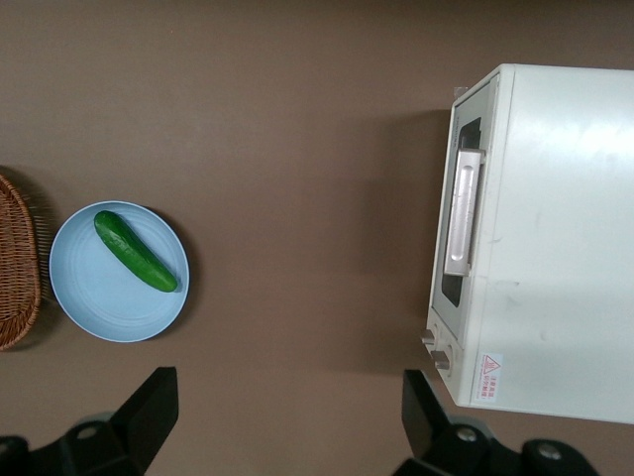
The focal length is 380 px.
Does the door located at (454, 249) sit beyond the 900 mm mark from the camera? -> no
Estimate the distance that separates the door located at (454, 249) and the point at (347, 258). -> around 21.4 cm
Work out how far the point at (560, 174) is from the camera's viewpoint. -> around 37.9 cm
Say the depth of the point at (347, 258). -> around 59.7 cm
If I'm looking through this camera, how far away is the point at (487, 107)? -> around 39.9 cm
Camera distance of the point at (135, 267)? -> around 55.9 cm
